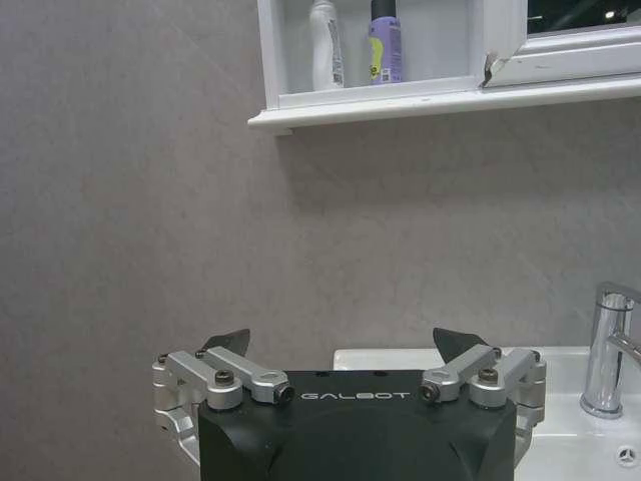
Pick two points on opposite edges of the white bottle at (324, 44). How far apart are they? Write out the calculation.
Real size ≈ 3.6 cm
Opposite edges: (312, 45), (339, 44)
Size in the image = √((339 − 312)² + (45 − 44)²) = 27 px
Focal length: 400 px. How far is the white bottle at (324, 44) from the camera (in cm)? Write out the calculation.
Distance from the camera = focal length × real size ÷ size in the image = 400 × 3.6 ÷ 27 = 53.3 cm
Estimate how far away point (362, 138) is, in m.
0.587
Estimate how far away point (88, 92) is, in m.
0.628
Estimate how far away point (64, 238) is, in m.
0.681
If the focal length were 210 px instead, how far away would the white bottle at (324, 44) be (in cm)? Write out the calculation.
Distance from the camera = focal length × real size ÷ size in the image = 210 × 3.6 ÷ 27 = 28.0 cm
